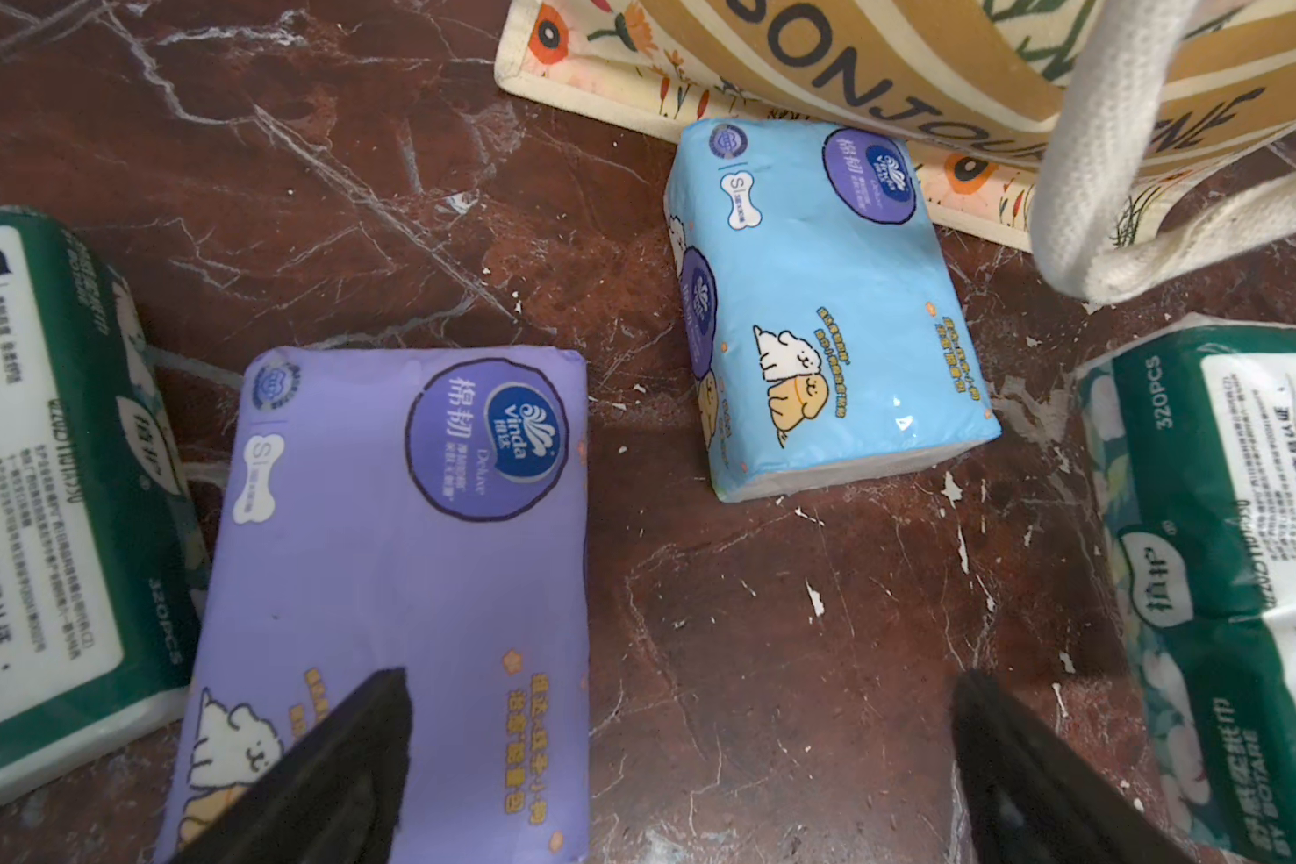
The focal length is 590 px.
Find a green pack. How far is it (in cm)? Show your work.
Position in the image: (19, 507)
Opposite edges: (25, 212), (25, 791)
Span in pixels = 791 - 212 = 579 px
Actual span: about 14.1 cm
Distance = focal length * actual span / span in pixels = 590 * 14.1 / 579 = 14.4 cm
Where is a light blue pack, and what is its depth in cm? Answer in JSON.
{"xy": [833, 357], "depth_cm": 20.5}
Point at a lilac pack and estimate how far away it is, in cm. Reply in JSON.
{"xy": [400, 543], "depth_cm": 15.6}
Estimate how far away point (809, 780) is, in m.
0.218
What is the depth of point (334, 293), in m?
0.234
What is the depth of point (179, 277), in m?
0.222
